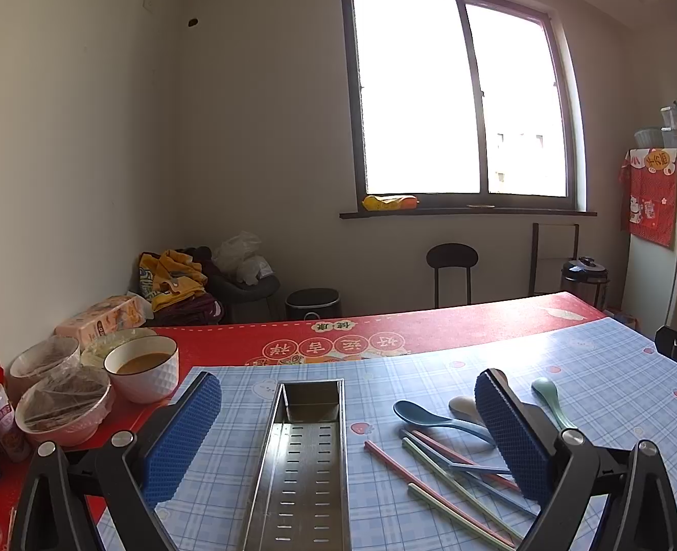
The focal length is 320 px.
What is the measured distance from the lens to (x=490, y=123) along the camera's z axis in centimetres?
143.8

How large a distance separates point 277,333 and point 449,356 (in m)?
0.373

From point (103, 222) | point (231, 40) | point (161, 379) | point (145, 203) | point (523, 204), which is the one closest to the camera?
point (161, 379)

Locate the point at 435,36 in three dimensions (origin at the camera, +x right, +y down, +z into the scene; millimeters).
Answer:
(516, -1308, 1295)

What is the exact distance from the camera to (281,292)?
143.9 cm

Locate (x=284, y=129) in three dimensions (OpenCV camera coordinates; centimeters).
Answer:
(-24.3, -65.4, 129.6)

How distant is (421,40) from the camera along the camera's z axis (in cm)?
130.4

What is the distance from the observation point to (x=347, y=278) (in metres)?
1.446

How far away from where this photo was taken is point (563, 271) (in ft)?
4.169

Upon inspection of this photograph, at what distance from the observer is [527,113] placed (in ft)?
4.681

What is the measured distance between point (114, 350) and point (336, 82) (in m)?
1.355

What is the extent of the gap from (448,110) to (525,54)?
2.503 ft

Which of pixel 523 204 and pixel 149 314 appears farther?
pixel 523 204

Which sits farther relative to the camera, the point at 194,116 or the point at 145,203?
the point at 194,116

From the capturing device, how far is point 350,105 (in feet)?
4.253

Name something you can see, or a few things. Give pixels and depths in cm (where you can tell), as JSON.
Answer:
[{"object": "green spoon", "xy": [550, 400], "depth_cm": 35.2}, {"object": "blue checked tablecloth", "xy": [389, 515], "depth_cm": 24.2}, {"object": "perforated steel tray", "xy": [297, 469], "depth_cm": 31.3}, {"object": "stool", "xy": [452, 256], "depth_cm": 136.4}, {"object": "tissue pack", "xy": [103, 321], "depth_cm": 61.1}, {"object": "fridge", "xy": [654, 279]}]

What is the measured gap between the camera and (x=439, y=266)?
1385mm

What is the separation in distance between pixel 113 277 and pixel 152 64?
0.908 meters
